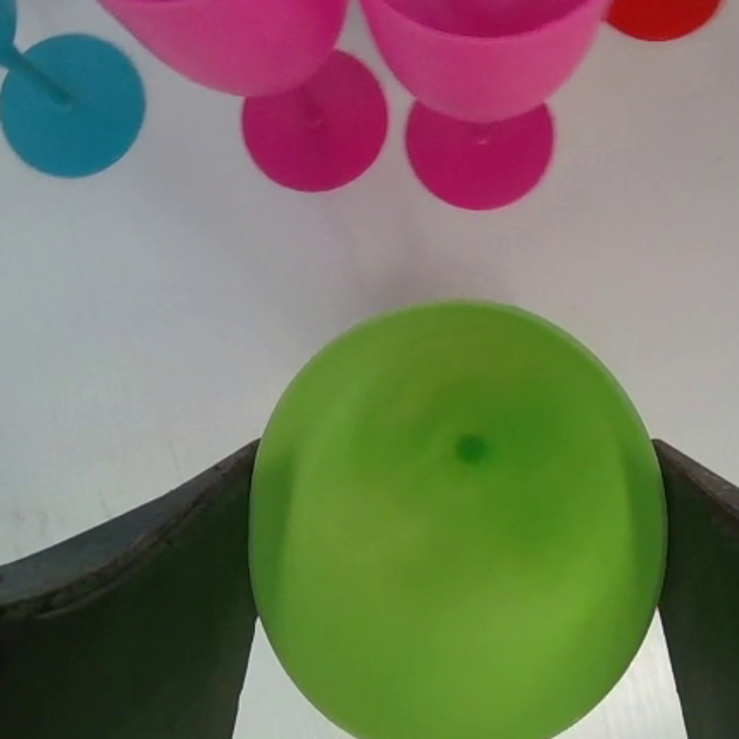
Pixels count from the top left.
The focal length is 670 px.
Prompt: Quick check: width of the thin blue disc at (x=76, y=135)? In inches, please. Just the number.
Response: 2.9

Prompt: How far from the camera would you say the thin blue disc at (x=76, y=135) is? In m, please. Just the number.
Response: 0.338

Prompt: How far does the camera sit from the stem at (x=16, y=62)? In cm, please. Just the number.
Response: 29.0

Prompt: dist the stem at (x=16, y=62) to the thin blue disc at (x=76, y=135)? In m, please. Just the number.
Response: 0.050

